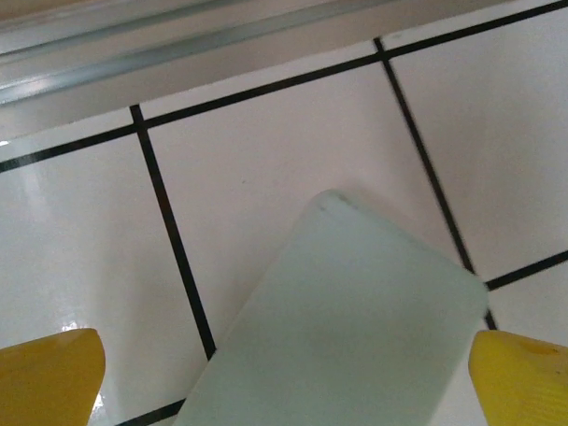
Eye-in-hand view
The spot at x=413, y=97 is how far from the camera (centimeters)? It's about 14.9 centimeters away.
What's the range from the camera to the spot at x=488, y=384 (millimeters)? The camera is 88 millimeters from the spot at x=488, y=384.
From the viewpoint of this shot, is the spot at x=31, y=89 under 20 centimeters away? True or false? True.
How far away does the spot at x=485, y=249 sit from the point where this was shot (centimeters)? It's about 14.2 centimeters away.
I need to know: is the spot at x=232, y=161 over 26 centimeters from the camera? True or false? False.
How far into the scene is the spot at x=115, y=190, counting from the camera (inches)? Approximately 5.2 inches.
